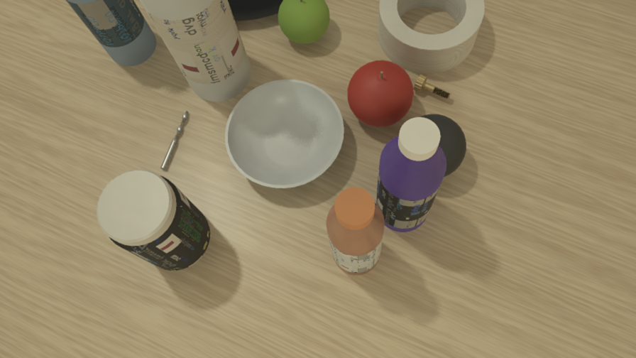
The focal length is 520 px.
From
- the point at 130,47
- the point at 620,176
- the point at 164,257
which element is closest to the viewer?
the point at 164,257

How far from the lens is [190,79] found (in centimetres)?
57.4

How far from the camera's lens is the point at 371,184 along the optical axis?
0.559 m

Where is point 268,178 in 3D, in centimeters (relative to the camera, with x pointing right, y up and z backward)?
(-5.3, 0.0, -55.5)

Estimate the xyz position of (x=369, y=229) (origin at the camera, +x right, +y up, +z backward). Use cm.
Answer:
(4.0, -3.9, -40.6)

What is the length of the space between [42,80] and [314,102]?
1.121 ft

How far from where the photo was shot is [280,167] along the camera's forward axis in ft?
1.868

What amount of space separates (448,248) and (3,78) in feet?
1.873

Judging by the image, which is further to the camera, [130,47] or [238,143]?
[130,47]

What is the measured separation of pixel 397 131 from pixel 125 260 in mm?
325

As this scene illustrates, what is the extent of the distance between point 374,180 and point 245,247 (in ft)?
0.507

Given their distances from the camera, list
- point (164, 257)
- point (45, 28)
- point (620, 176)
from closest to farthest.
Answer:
point (164, 257)
point (620, 176)
point (45, 28)

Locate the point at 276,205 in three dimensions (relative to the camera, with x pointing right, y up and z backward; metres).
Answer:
(-0.045, -0.029, -0.559)

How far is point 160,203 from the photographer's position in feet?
1.450

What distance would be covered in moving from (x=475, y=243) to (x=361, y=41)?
0.893 feet

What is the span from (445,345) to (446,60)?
0.996 feet

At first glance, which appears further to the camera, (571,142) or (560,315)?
(571,142)

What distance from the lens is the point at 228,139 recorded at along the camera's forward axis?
0.554 metres

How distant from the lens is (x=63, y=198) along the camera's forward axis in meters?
0.581

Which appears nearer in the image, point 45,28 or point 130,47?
point 130,47

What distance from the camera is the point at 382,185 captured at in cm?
44.9

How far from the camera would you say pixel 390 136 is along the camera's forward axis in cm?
57.7

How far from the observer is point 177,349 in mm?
514
